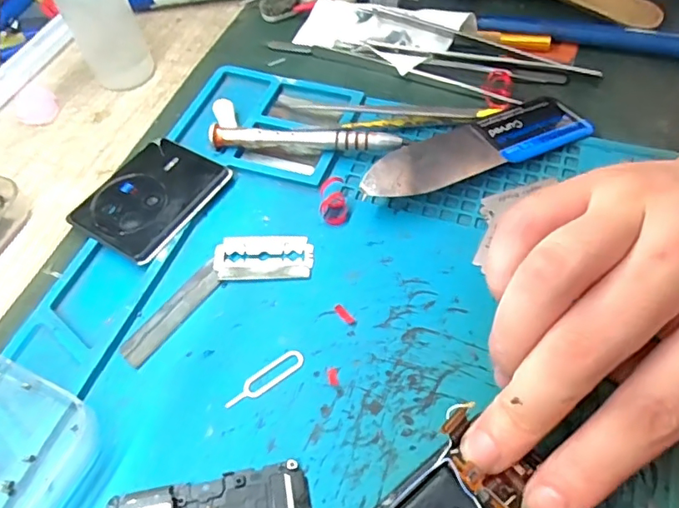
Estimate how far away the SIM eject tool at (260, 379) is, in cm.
20.0
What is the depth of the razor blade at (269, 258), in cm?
23.0
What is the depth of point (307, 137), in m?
0.255
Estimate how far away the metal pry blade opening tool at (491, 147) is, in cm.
25.0
